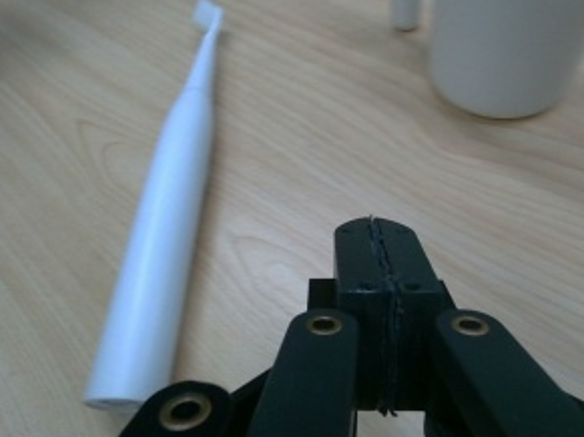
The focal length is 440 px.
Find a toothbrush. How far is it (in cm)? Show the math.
Position in the image: (163, 243)
Edges: (140, 200), (200, 217)
Size in the image = √((200 - 140)² + (217 - 200)²) = 62 px
Physical size ≈ 2.4 cm
Depth = focal length × physical size / size in the image = 440 × 2.4 / 62 = 17.0 cm
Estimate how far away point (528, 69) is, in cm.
17.6
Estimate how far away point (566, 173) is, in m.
0.186
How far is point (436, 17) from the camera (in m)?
0.195
